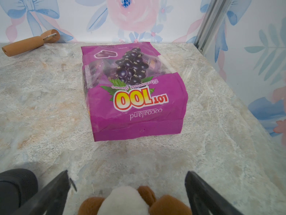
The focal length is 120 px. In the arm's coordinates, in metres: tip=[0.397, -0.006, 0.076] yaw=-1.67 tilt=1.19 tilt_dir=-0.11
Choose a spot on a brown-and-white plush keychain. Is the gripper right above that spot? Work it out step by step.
Brown-and-white plush keychain: pixel (129, 203)
Going straight down, the gripper lands at: (129, 189)
Error right in the picture ≈ 0.001 m
Error up in the picture ≈ -0.011 m
Picture right, in the arm's axes = (cos(yaw), sin(yaw)) = (cos(-1.67), sin(-1.67)) = (-0.099, -0.995)
Picture up, in the arm's axes = (-sin(yaw), cos(yaw)) = (0.995, -0.099)
Move = error right × picture right + error up × picture up = 0.001 × (-0.099, -0.995) + (-0.011) × (0.995, -0.099) = (-0.011, 0.000) m
New position = tip + move = (0.397, -0.006) + (-0.011, 0.000) = (0.386, -0.006) m
Distance to move = √((-0.011)² + 0.000²) = 0.011 m
Lined up (within 0.02 m)? 0.011 < 0.02, so yes
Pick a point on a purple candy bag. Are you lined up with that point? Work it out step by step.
Purple candy bag: pixel (133, 90)
Going straight down, the gripper lands at: (129, 189)
Error right in the picture ≈ 0.003 m
Error up in the picture ≈ 0.099 m
Picture right, in the arm's axes = (cos(yaw), sin(yaw)) = (cos(-1.67), sin(-1.67)) = (-0.099, -0.995)
Picture up, in the arm's axes = (-sin(yaw), cos(yaw)) = (0.995, -0.099)
Move = error right × picture right + error up × picture up = 0.003 × (-0.099, -0.995) + 0.099 × (0.995, -0.099) = (0.098, -0.013) m
New position = tip + move = (0.397, -0.006) + (0.098, -0.013) = (0.495, -0.019) m
Distance to move = √(0.098² + (-0.013)²) = 0.099 m
Lined up (within 0.02 m)? 0.099 ≥ 0.02, so no
